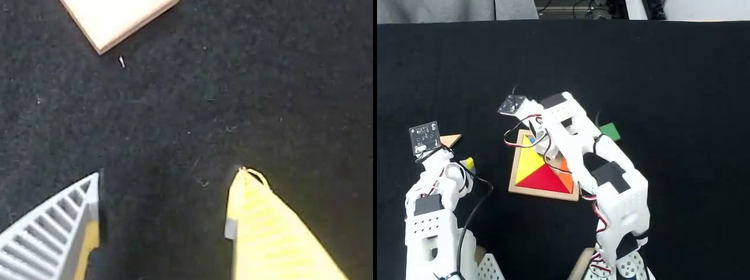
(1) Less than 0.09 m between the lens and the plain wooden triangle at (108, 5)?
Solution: no
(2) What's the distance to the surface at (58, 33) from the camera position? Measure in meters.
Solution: 0.157 m
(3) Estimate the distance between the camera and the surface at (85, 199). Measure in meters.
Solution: 0.117 m
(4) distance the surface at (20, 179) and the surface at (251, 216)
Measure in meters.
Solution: 0.079 m
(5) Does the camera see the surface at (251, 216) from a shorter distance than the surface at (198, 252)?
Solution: yes
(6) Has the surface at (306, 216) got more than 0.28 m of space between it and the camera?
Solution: no
